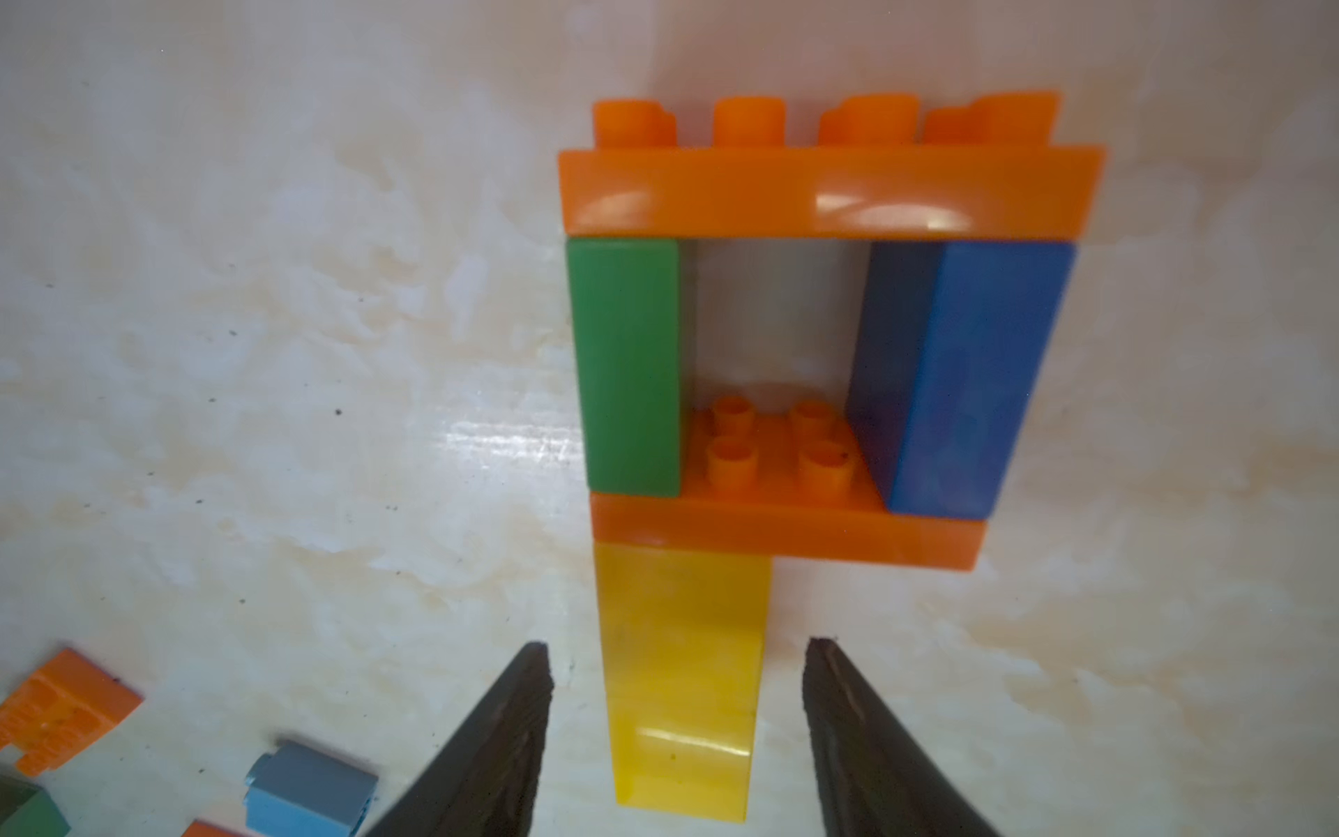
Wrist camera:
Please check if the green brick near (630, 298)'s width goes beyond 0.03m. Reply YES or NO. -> NO.
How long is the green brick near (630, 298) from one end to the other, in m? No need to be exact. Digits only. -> 0.04
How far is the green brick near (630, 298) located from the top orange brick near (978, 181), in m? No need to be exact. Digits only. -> 0.05
